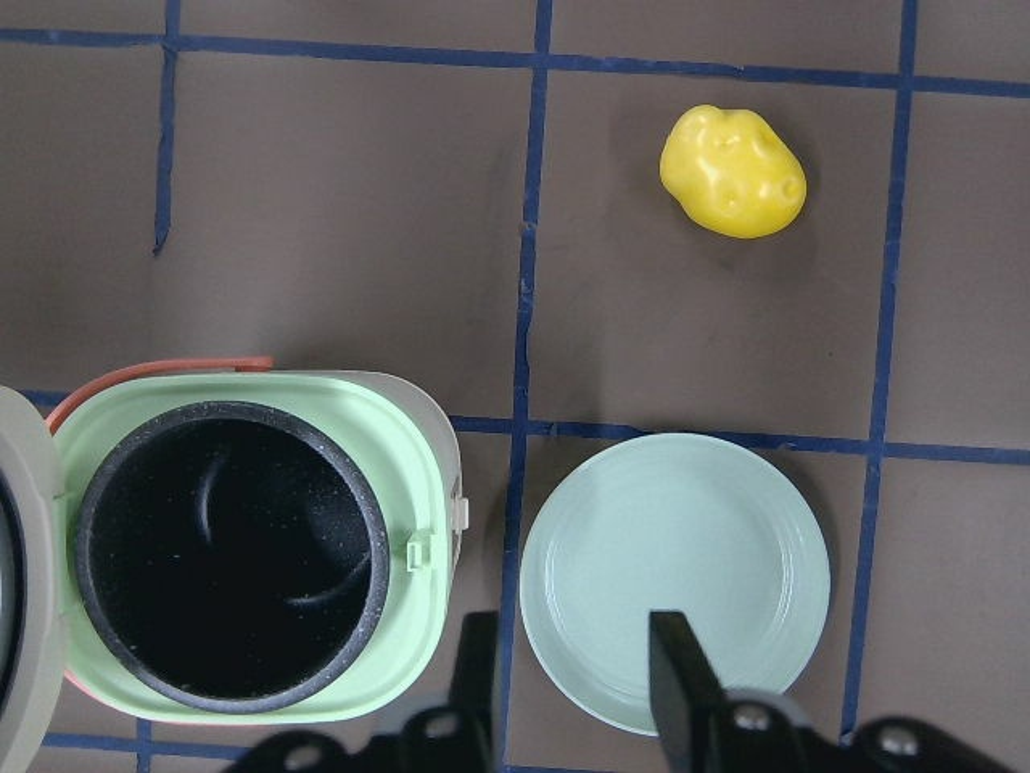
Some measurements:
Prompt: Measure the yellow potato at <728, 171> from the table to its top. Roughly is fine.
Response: Its top is 46 millimeters up.

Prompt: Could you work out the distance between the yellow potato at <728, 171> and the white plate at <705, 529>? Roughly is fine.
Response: Close to 226 millimeters.

